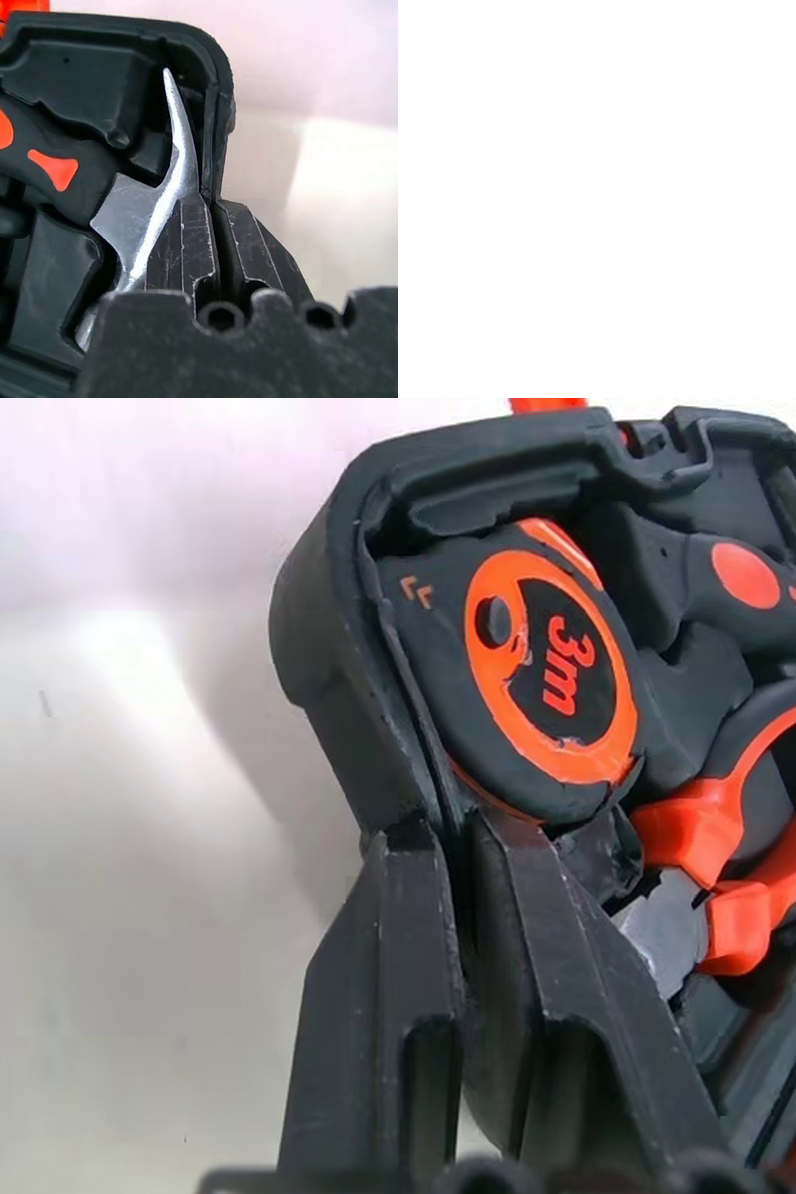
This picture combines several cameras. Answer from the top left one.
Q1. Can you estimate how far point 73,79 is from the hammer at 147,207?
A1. The distance is about 2.2 inches.

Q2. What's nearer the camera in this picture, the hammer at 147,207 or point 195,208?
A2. Point 195,208 is the nearer one.

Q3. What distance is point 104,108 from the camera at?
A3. It's 4.6 inches away.

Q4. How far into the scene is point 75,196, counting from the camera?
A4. Its depth is about 4.5 inches.

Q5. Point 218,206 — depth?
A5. 3.9 inches from the camera.

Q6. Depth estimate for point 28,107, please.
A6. I'd say 4.9 inches.

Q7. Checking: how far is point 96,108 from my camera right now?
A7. 4.7 inches, roughly.

